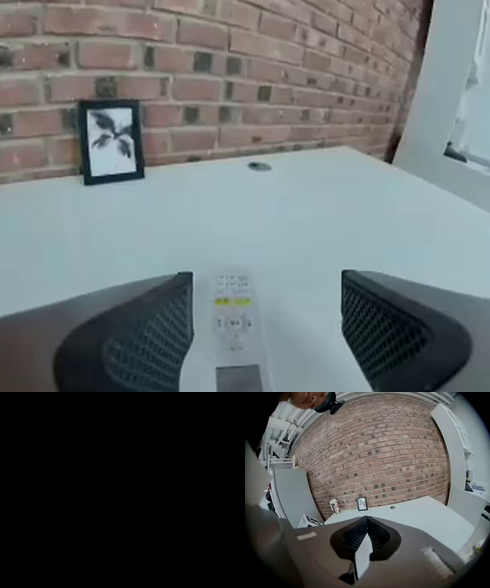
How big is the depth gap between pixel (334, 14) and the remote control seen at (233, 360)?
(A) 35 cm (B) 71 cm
(A) 35 cm
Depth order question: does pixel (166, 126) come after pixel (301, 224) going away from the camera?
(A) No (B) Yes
(B) Yes
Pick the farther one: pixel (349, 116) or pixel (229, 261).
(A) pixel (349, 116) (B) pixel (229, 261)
(A) pixel (349, 116)
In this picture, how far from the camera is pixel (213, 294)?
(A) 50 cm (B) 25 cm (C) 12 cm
(B) 25 cm
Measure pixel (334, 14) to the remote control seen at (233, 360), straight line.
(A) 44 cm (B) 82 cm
(B) 82 cm
